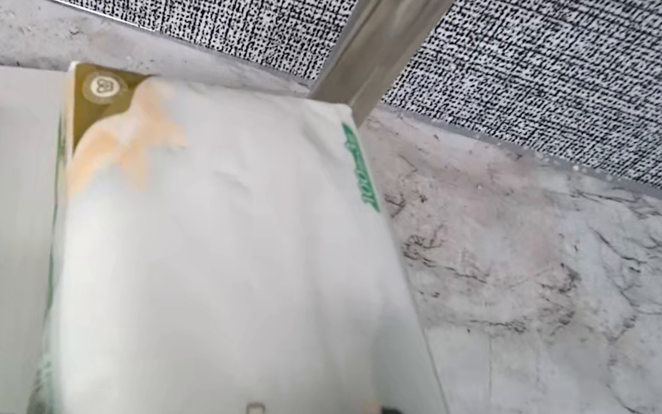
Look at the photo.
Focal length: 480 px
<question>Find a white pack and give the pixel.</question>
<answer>(214, 237)</answer>
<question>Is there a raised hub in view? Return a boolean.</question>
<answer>false</answer>
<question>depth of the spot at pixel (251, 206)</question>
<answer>11.4 cm</answer>
